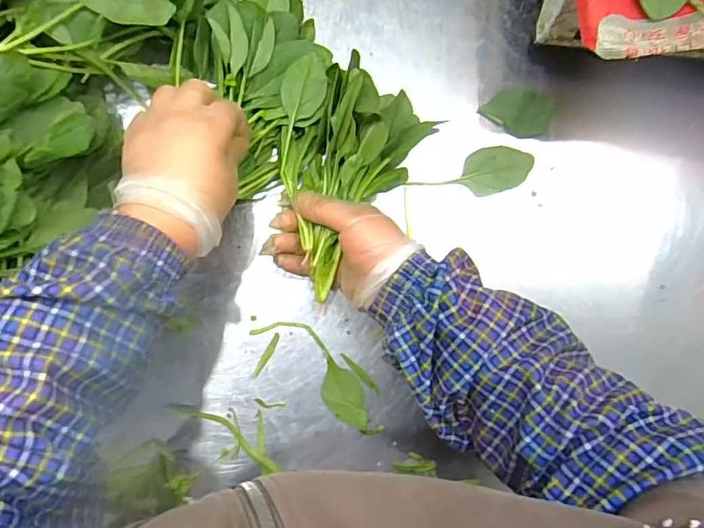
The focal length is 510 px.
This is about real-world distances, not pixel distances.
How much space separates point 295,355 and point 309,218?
0.13 m

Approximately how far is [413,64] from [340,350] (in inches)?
10.68

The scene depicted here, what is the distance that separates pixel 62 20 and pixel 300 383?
340 mm

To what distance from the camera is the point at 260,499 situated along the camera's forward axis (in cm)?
24.1

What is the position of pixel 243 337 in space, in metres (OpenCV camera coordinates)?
(-0.095, 0.065, 0.453)

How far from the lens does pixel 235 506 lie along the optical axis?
23.5 cm

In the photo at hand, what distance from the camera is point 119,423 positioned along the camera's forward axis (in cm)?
43.5

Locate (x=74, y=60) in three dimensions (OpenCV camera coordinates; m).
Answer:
(-0.215, -0.158, 0.398)

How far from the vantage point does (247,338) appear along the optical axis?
0.45 metres

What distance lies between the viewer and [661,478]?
29.2cm

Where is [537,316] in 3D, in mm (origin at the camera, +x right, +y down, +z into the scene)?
(132, 38, 367)

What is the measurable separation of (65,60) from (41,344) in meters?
0.24

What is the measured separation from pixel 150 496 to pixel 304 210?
276mm

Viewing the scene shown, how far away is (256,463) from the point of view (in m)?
0.45

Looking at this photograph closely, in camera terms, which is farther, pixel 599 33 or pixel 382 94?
pixel 382 94

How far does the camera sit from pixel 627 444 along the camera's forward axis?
31.5cm

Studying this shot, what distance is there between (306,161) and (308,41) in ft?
0.36

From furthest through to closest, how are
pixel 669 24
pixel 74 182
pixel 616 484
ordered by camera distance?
pixel 74 182 → pixel 669 24 → pixel 616 484

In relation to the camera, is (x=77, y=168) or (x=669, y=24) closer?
(x=669, y=24)

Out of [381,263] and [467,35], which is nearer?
[381,263]

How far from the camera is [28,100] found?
0.36m

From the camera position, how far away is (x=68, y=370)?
0.27 m

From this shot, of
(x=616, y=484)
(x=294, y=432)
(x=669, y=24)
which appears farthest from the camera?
(x=294, y=432)
